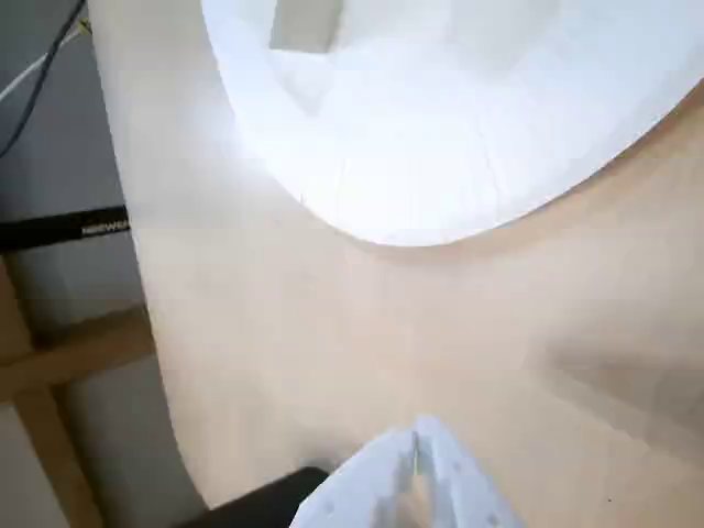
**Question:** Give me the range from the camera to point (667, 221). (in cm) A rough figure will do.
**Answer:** The camera is 7 centimeters from point (667, 221).

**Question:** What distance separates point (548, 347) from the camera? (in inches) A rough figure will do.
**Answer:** Somewhere near 3 inches.

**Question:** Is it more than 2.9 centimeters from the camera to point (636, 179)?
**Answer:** yes

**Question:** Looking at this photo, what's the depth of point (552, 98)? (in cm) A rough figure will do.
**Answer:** 8 centimeters.

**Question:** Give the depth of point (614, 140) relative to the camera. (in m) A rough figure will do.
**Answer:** Looks like 0.07 meters.

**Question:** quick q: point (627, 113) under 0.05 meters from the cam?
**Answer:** no

